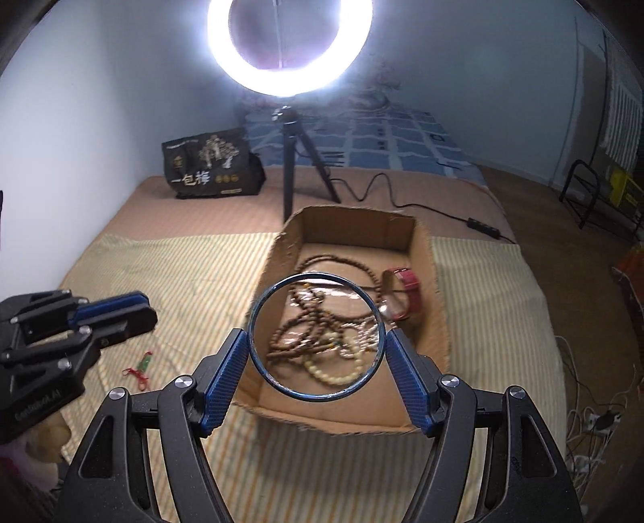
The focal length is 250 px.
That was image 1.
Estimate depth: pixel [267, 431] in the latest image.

~19.6 centimetres.

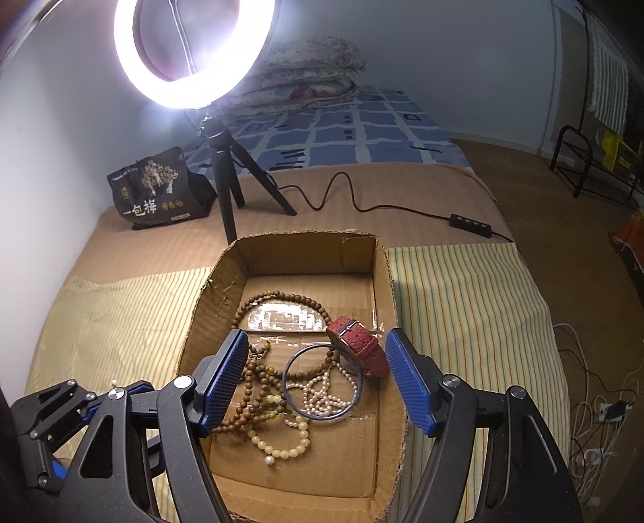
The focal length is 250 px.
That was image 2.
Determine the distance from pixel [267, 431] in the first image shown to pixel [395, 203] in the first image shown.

~41.5 centimetres.

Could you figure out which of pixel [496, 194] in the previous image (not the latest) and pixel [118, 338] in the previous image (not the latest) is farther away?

Pixel [496, 194] in the previous image (not the latest).

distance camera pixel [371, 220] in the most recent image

~35.3 centimetres.

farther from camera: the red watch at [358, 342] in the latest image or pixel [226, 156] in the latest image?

Pixel [226, 156] in the latest image.

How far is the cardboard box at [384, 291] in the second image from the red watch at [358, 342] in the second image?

~6.4 centimetres.

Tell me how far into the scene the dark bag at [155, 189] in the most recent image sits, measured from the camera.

~38.6 centimetres.

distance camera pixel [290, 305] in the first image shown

~29.2 centimetres.

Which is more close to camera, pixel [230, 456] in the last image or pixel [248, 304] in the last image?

Pixel [230, 456] in the last image.

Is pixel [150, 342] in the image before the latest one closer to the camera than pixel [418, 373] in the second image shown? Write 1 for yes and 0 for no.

0

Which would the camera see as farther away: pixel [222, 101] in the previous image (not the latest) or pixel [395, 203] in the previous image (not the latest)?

Pixel [222, 101] in the previous image (not the latest).

